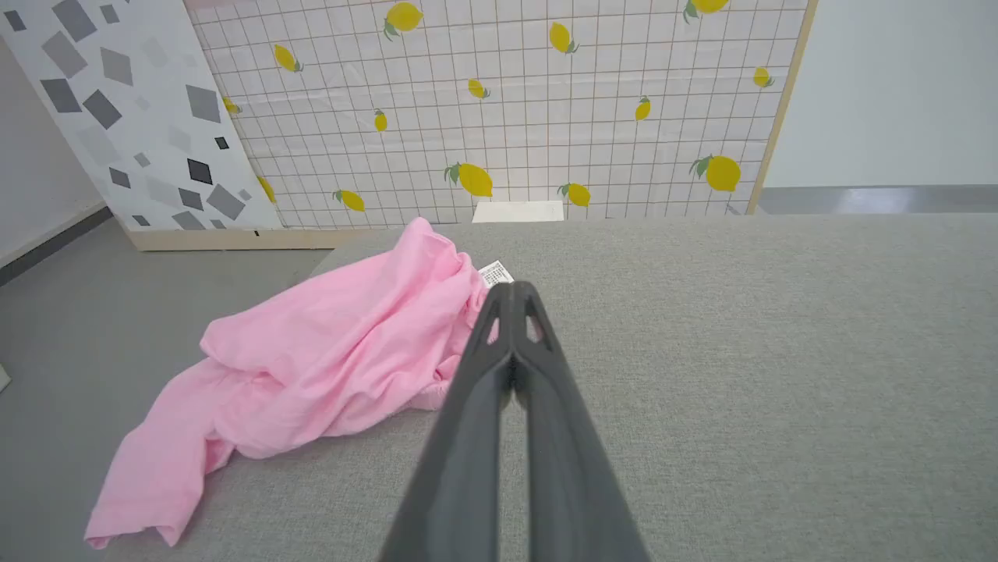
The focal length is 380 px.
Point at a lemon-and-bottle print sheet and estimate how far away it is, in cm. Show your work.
Pixel: (421, 108)
Opposite edges: (230, 114), (775, 114)
Span in the image = 775 - 230 = 545 px
Actual span ≈ 124.5 cm
Depth = focal length * actual span / span in the image = 380 * 124.5 / 545 = 86.8 cm
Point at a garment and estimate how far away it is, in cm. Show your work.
Pixel: (337, 356)
Opposite edges: (105, 478), (482, 283)
Span in the image = sqrt((482 - 105)^2 + (478 - 283)^2) = 424 px
Actual span ≈ 27.7 cm
Depth = focal length * actual span / span in the image = 380 * 27.7 / 424 = 24.8 cm
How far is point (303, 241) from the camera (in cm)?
112.3
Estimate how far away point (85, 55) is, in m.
0.833
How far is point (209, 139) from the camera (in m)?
0.944
